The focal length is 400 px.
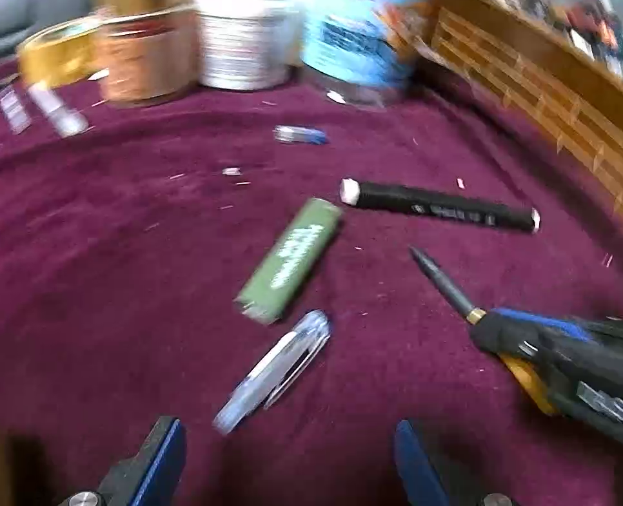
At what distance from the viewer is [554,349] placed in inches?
4.58

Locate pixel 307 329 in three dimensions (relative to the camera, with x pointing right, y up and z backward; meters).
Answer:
(-0.002, -0.034, -0.175)

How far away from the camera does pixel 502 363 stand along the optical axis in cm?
18.5

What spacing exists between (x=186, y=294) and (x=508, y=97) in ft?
3.425

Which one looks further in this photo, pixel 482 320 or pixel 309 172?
pixel 309 172

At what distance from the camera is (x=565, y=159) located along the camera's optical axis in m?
0.326

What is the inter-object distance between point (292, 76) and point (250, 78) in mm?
52

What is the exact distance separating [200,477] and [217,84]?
30.7 centimetres

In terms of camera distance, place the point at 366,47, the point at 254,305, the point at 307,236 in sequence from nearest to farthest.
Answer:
the point at 254,305 → the point at 307,236 → the point at 366,47

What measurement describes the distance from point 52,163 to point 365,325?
0.237 m

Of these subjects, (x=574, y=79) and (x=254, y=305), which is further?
(x=574, y=79)

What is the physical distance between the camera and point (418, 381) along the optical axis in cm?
17.1

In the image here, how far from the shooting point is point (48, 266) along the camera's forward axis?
0.178 m

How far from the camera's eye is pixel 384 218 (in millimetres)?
240

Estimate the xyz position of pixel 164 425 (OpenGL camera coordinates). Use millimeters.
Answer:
(-43, -49, -102)

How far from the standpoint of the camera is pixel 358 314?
19.0cm

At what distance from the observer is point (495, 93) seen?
3.122ft

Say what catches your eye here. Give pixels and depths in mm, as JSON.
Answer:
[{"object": "wooden cabinet", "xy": [575, 125], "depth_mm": 750}]
